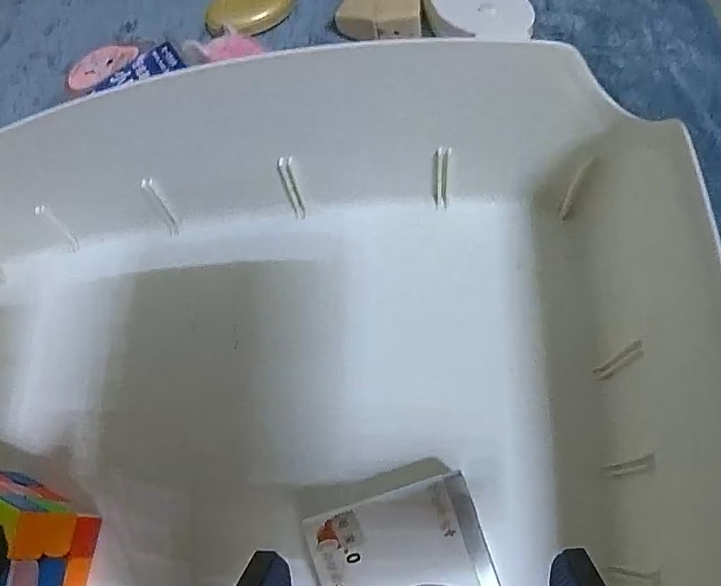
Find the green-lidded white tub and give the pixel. no green-lidded white tub in this image
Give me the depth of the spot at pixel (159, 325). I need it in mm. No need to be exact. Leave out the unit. 210
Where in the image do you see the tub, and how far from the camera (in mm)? (328, 96), 164 mm
